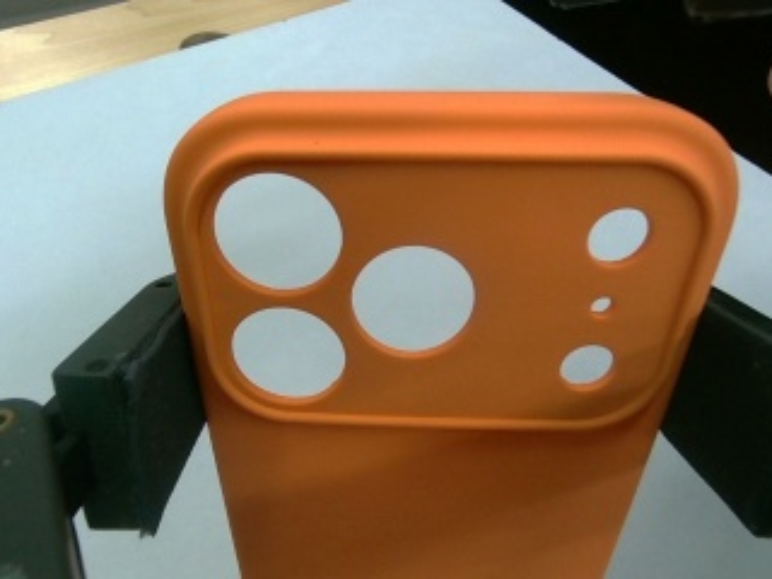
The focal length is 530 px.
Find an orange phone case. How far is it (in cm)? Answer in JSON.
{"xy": [454, 466], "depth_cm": 9.0}
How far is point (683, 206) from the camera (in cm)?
6.9
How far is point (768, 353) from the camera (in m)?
0.069
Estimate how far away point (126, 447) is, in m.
0.068
